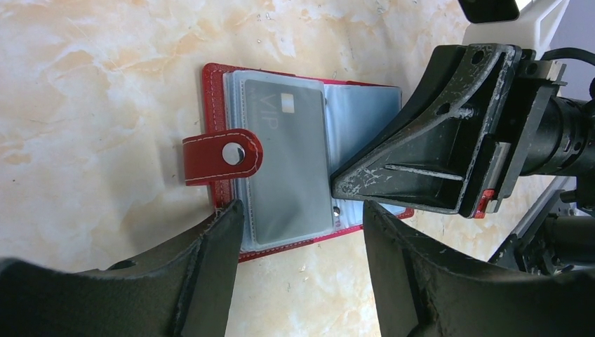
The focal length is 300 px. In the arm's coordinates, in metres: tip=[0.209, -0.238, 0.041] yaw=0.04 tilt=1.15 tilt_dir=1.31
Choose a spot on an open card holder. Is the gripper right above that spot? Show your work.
Open card holder: pixel (210, 77)
Where the gripper would land: (282, 209)
Offset right in the image ~ -0.043 m
Offset up in the image ~ 0.066 m
Image right, in the arm's axes = (cos(yaw), sin(yaw)) = (cos(0.04), sin(0.04)) = (0.999, 0.040)
Image up, in the arm's axes = (-sin(yaw), cos(yaw)) = (-0.040, 0.999)
Move = offset right * image right + offset up * image up = -0.043 * (0.999, 0.040) + 0.066 * (-0.040, 0.999) = (-0.046, 0.064) m
Goal = tip + move = (0.209, -0.238) + (-0.046, 0.064) = (0.163, -0.174) m
Length of the move = sqrt((-0.046)**2 + 0.064**2) = 0.079 m
Lined up (within 0.02 m)? 0.079 >= 0.02, so no
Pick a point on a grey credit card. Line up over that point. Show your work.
Grey credit card: pixel (287, 161)
Where the gripper would land: (282, 209)
Offset right in the image ~ 0.001 m
Offset up in the image ~ 0.026 m
Image right, in the arm's axes = (cos(yaw), sin(yaw)) = (cos(0.04), sin(0.04)) = (0.999, 0.040)
Image up, in the arm's axes = (-sin(yaw), cos(yaw)) = (-0.040, 0.999)
Move = offset right * image right + offset up * image up = 0.001 * (0.999, 0.040) + 0.026 * (-0.040, 0.999) = (0.000, 0.026) m
Goal = tip + move = (0.209, -0.238) + (0.000, 0.026) = (0.209, -0.212) m
Length of the move = sqrt(0.000**2 + 0.026**2) = 0.026 m
Lined up to begin with (within 0.02 m)? 0.026 >= 0.02, so no
